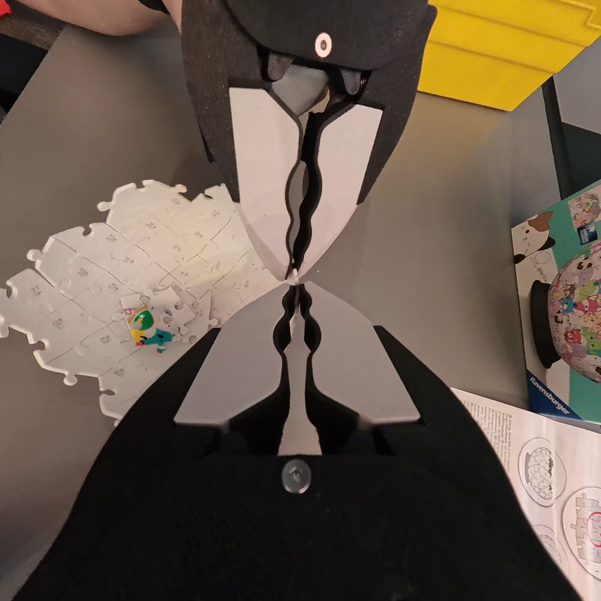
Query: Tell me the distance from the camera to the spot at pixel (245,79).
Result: 8.9 cm.
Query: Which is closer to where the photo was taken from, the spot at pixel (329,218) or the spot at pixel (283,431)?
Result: The spot at pixel (329,218).
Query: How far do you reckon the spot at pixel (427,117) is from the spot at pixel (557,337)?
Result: 27.8 cm.
